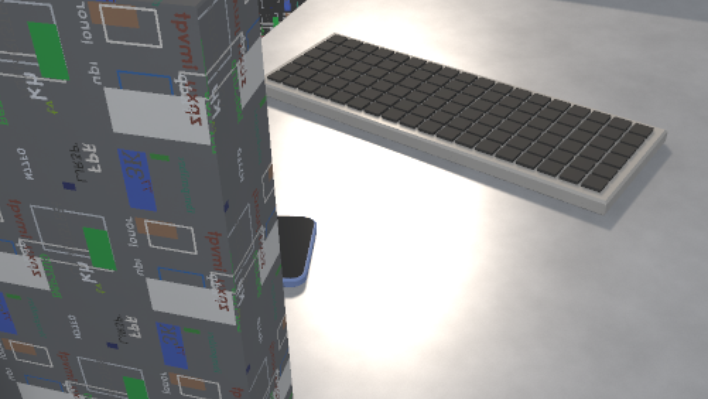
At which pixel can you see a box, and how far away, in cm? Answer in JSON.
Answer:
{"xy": [62, 186], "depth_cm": 35.7}

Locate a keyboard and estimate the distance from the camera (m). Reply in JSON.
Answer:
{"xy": [471, 119], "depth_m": 0.771}

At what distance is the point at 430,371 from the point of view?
0.550 m

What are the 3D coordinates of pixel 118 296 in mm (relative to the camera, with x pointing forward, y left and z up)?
(388, 107, -44)

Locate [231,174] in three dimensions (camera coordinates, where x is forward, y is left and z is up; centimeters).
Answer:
(34.3, 4.9, 1.0)

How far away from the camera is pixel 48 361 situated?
43.2cm

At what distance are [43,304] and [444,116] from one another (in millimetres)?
450

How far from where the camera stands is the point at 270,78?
2.762 ft

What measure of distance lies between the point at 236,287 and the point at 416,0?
2.358ft

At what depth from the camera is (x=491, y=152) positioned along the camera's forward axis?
727 mm

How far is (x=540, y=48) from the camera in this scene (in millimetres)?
916

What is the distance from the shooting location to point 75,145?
342 mm

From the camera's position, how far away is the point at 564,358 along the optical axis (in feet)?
1.828

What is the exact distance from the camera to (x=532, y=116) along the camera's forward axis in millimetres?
774
